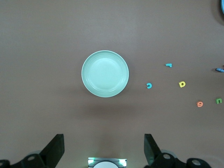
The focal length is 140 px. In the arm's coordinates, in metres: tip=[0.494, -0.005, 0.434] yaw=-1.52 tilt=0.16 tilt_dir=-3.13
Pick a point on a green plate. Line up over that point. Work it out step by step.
Green plate: pixel (104, 74)
Where the gripper would land: (111, 75)
Error right in the image ≈ -0.028 m
Error up in the image ≈ 0.005 m
Image right, in the arm's axes = (cos(yaw), sin(yaw)) = (cos(-1.52), sin(-1.52)) = (0.051, -0.999)
Image up, in the arm's axes = (-sin(yaw), cos(yaw)) = (0.999, 0.051)
Move = error right × image right + error up × image up = -0.028 × (0.051, -0.999) + 0.005 × (0.999, 0.051) = (0.004, 0.028) m
Target = tip + move = (0.494, -0.005) + (0.004, 0.028) = (0.498, 0.023) m
Distance to move = √(0.004² + 0.028²) = 0.028 m
Lined up already (within 0.02 m)? 0.028 ≥ 0.02, so no
